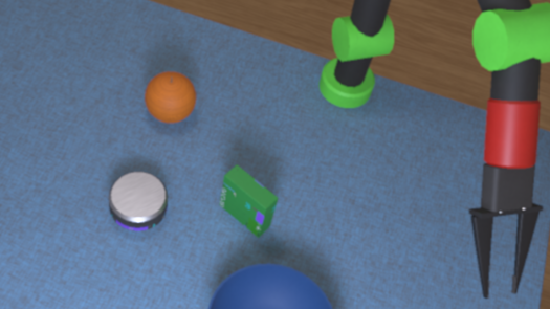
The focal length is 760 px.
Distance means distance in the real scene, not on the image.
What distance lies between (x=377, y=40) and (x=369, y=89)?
0.112 m

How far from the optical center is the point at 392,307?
1070 millimetres

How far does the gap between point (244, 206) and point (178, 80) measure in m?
0.231

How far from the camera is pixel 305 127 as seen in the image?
1230mm

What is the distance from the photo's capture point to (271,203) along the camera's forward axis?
1041mm

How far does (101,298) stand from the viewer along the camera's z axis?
3.320ft

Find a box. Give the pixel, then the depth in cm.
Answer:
(247, 200), 105.4 cm

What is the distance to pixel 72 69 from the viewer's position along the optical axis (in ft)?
4.035

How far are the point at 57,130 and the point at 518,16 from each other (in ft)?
2.249

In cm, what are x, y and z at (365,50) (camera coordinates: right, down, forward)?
(13.6, -15.7, 116.3)

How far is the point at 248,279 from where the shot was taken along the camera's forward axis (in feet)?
3.335

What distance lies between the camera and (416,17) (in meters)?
2.304

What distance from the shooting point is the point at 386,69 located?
85.22 inches

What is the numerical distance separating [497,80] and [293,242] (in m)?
0.382

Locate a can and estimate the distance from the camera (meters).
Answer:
(137, 201), 1.066 meters

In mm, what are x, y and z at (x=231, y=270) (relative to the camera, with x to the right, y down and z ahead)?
(-62, 164, 1065)
